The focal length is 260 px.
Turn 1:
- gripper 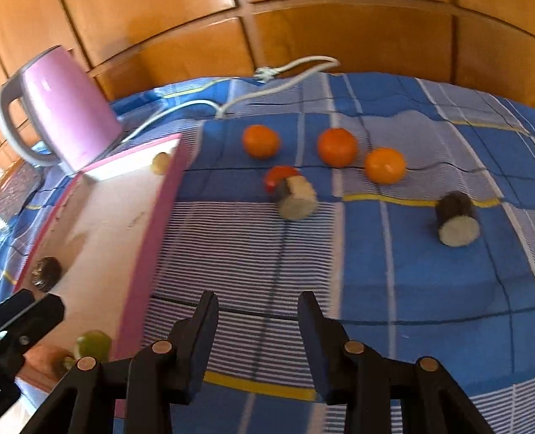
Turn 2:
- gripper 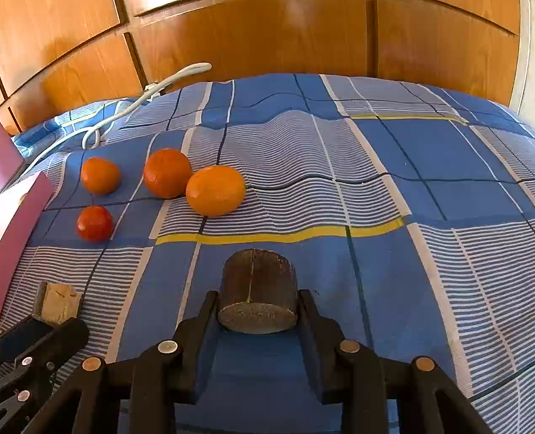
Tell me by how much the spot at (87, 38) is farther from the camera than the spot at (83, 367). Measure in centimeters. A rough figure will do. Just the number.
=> 23
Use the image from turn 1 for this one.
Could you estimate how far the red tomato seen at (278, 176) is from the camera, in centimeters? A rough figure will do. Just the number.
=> 22
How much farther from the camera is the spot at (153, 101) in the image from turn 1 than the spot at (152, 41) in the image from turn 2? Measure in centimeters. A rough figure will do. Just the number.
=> 16
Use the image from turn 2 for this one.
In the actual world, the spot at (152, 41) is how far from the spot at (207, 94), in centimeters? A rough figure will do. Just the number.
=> 15
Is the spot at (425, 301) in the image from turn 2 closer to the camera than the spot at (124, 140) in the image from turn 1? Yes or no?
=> yes
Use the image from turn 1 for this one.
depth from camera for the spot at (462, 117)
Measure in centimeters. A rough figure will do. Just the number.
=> 27
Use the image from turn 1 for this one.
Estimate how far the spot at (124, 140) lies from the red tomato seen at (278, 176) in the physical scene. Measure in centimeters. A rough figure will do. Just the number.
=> 34
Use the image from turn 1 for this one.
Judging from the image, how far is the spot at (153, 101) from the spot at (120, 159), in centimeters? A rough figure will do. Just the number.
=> 25
